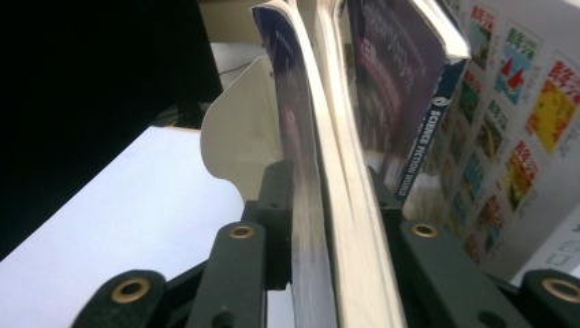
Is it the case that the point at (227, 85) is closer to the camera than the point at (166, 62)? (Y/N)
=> N
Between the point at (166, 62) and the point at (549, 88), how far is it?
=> 156.0 cm
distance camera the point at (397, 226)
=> 7.5 cm
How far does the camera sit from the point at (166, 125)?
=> 162.7 cm
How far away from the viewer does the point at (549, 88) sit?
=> 10.9 cm
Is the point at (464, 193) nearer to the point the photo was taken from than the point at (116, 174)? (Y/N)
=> Y
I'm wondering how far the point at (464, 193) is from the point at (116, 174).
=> 50.2 cm
